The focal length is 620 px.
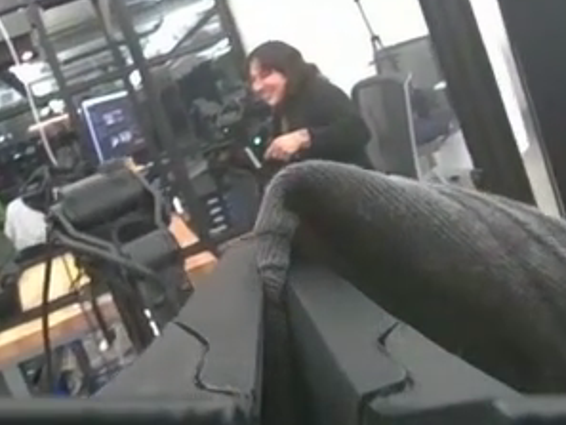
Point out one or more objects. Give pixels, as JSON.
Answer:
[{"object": "dark grey cap", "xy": [460, 277]}]

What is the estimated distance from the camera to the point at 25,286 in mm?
2064

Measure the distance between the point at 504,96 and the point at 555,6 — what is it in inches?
86.17

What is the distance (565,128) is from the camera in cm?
275.9

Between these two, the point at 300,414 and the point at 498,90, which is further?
the point at 498,90

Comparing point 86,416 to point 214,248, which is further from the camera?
point 214,248

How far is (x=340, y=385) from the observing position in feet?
0.231

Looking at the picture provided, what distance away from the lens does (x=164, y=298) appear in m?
0.469

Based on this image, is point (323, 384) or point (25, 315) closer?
point (323, 384)

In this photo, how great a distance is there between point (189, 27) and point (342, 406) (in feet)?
14.891

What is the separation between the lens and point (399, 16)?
3.949 m

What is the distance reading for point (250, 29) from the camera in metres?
4.316

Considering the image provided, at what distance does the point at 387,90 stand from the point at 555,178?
3.791ft

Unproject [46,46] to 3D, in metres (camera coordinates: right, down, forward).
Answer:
(-1.670, -1.170, 4.140)

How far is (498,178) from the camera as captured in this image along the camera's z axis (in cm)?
59.4

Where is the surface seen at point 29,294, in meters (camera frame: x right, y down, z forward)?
(-0.846, 0.275, 2.000)

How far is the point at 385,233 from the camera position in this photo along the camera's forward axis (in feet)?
0.346

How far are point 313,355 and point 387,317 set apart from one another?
1.0 cm
